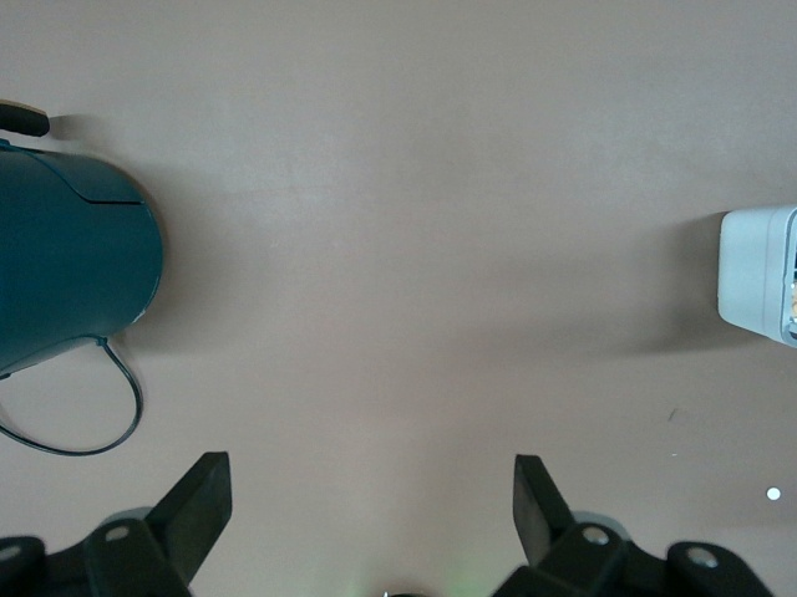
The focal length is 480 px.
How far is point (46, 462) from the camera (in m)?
0.672
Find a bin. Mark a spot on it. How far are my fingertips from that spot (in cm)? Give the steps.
Where the fingertips would meet: pixel (372, 486), depth ≈ 16.4 cm
Bin: pixel (754, 275), depth ≈ 53.0 cm
Forward = object depth − fingertip depth = 53.0 − 16.4 = 36.6 cm
Right of the fingertips ≈ 40.0 cm
Down from the fingertips ≈ -9.4 cm
Straight-line distance = √(forward² + right² + down²) = √(36.6² + 40.0² + (-9.4)²) = 55.0 cm
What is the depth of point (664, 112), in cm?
57.4
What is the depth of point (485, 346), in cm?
63.0
